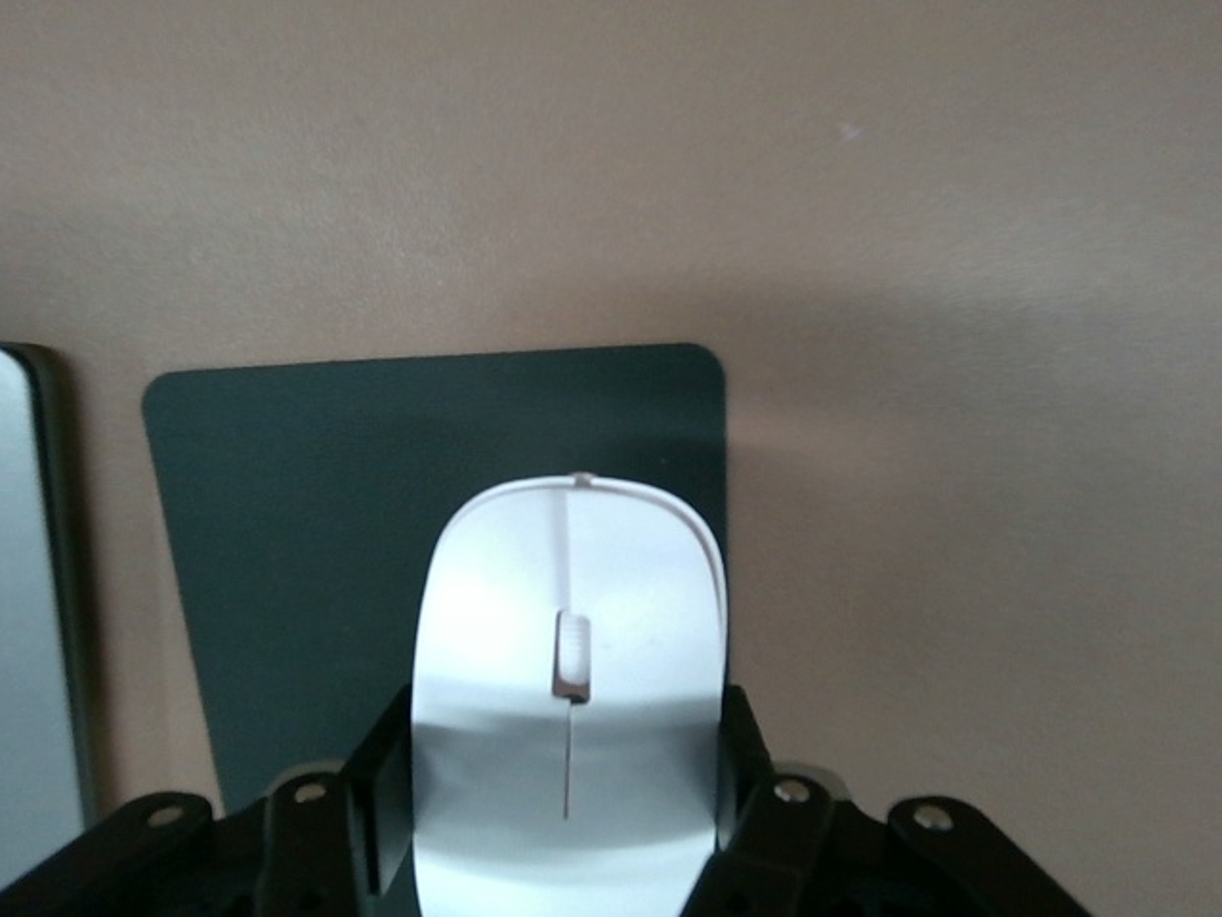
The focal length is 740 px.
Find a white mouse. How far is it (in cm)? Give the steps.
Position in the image: (569, 673)
Opposite edges: (413, 695), (720, 695)
Span in pixels = 720 − 413 = 307 px
Actual span ≈ 5.8 cm
Distance from the camera = focal length × actual span / span in pixels = 740 × 5.8 / 307 = 14.0 cm
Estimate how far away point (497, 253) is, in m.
0.201
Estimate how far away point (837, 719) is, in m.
0.237
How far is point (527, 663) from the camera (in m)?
0.139
